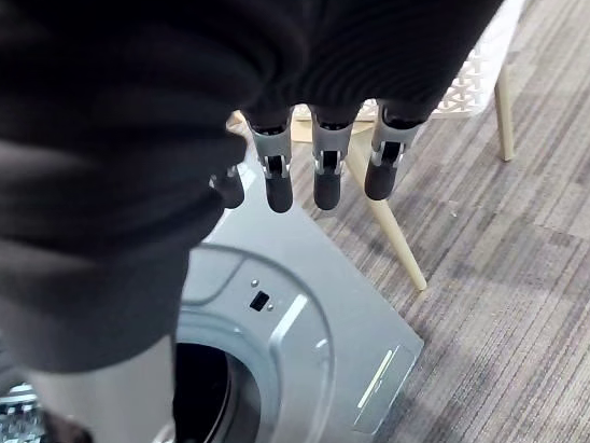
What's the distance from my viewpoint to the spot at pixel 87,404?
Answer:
Close to 6.9 centimetres.
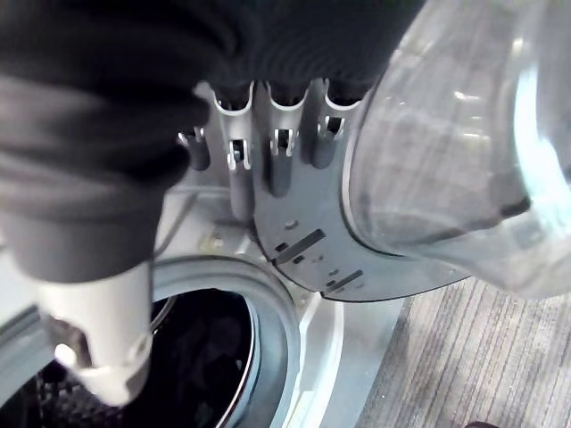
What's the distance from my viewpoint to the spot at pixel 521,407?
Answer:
Close to 60.6 centimetres.
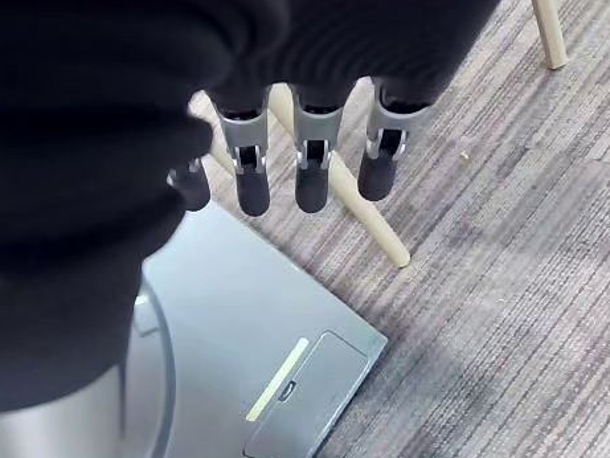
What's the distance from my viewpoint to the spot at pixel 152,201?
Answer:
Close to 6.4 centimetres.
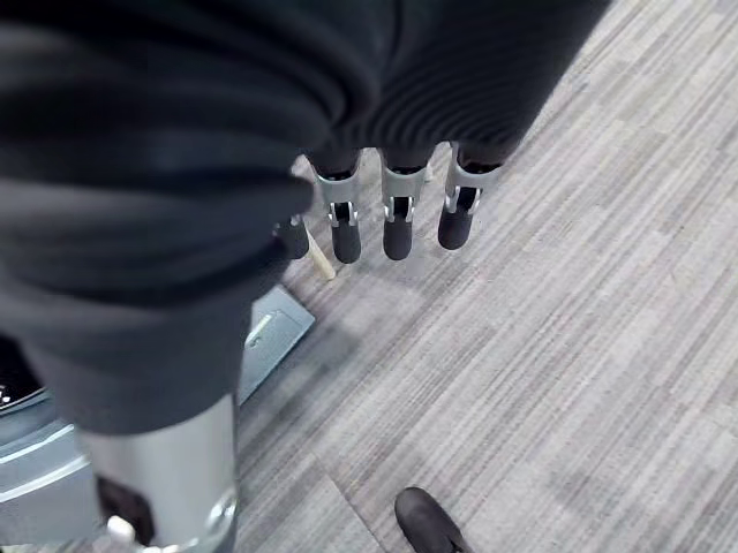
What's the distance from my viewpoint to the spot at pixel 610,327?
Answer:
Close to 61.5 centimetres.
